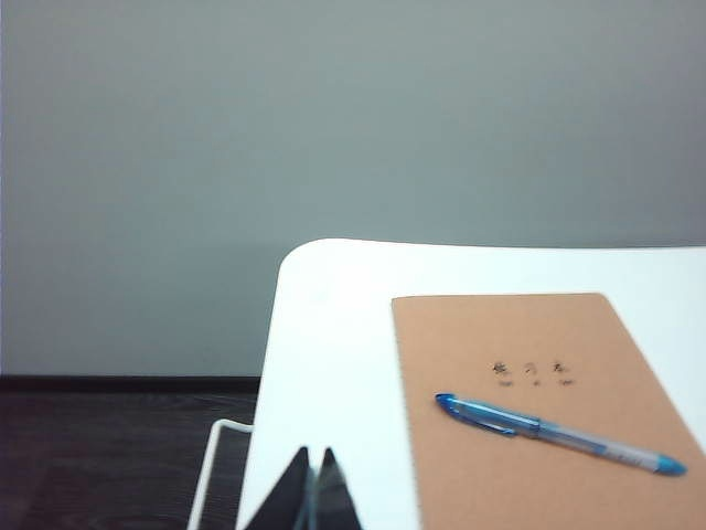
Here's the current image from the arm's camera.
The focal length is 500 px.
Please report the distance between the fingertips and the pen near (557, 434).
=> 26.6 centimeters
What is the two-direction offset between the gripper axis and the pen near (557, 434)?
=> 13.0 centimeters to the right, then 16.6 centimeters down
